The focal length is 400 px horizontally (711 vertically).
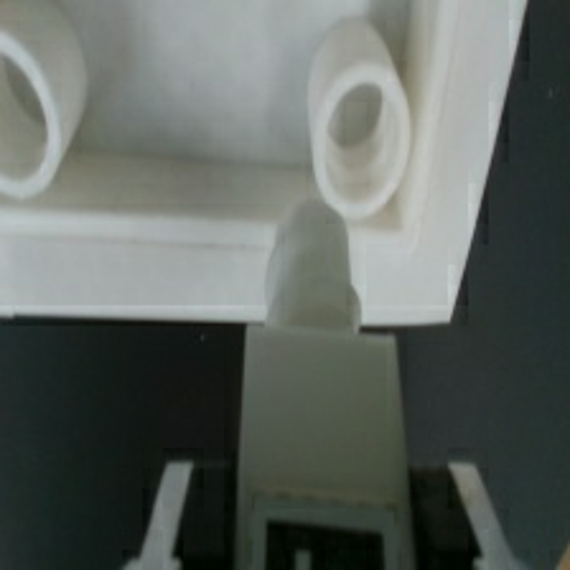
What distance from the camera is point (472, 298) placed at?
20.1cm

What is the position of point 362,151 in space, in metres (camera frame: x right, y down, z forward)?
(0.029, -0.029, 0.159)

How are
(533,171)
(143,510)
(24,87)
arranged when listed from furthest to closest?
(143,510) > (533,171) > (24,87)

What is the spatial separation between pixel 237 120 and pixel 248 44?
1.7cm

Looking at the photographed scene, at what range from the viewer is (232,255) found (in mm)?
150

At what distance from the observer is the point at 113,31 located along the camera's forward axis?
0.146 meters

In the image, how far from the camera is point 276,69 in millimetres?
154

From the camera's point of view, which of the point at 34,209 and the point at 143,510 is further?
the point at 143,510

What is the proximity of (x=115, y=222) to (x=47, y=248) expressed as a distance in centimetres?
2.6

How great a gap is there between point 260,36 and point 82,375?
0.429 ft

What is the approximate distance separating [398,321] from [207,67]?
0.095 meters

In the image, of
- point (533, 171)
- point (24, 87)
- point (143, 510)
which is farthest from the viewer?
point (143, 510)

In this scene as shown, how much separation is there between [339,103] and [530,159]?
0.291ft

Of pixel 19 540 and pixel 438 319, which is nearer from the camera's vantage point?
pixel 438 319

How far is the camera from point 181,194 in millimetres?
151

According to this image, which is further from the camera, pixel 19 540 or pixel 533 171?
pixel 19 540

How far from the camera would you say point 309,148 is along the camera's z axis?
16.5 centimetres

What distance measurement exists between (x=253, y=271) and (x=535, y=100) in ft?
0.409

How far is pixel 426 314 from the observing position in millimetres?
167

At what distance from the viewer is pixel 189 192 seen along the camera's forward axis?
0.152 metres

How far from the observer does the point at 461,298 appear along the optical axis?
201mm

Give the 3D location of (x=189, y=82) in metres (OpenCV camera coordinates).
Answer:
(-0.038, -0.043, 0.154)

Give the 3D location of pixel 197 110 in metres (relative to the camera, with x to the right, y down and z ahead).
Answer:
(-0.036, -0.037, 0.157)
